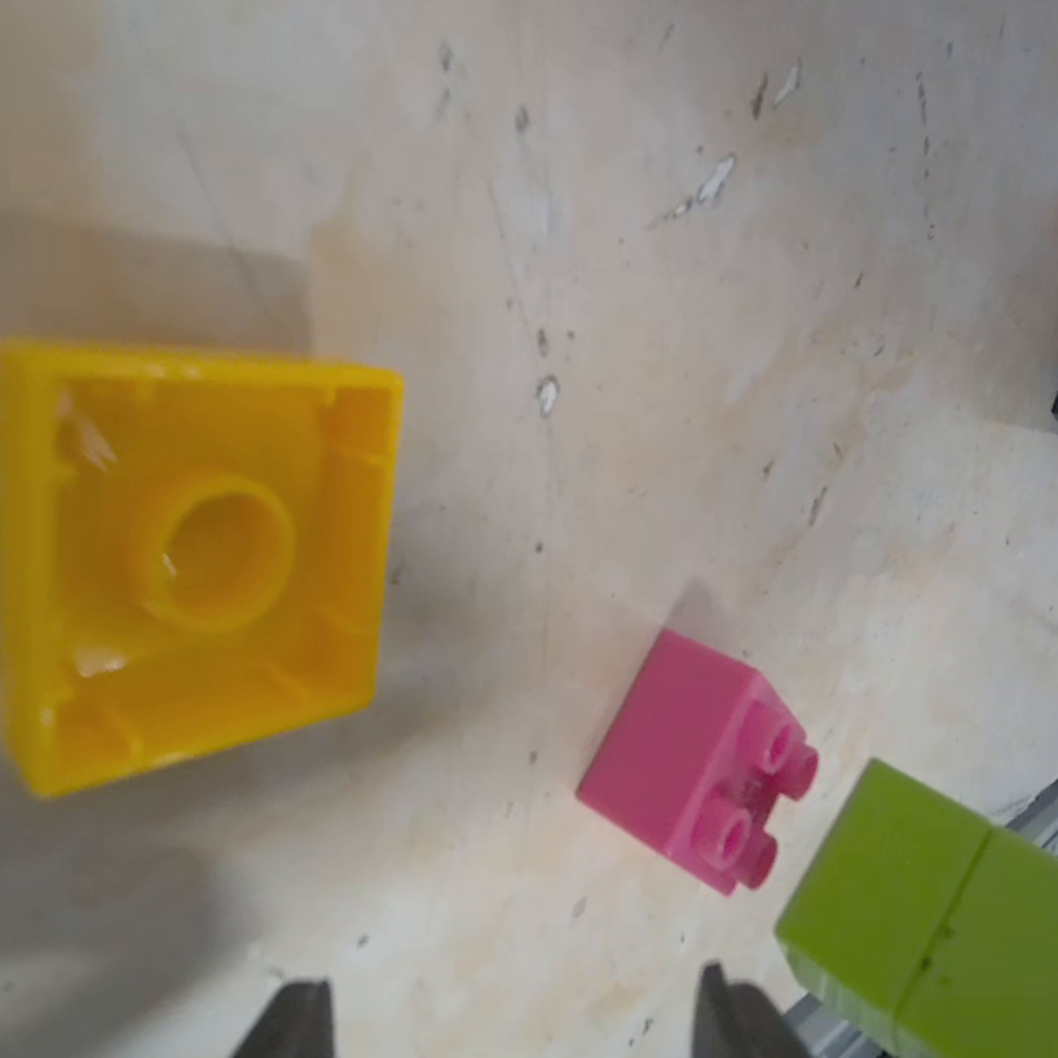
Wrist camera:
Question: Find the true width of the small magenta plastic brick.
Answer: Roughly 2.9 cm.

Question: How far away does the small magenta plastic brick sit from the point where this was shot?
Answer: Roughly 13.8 cm from the viewpoint.

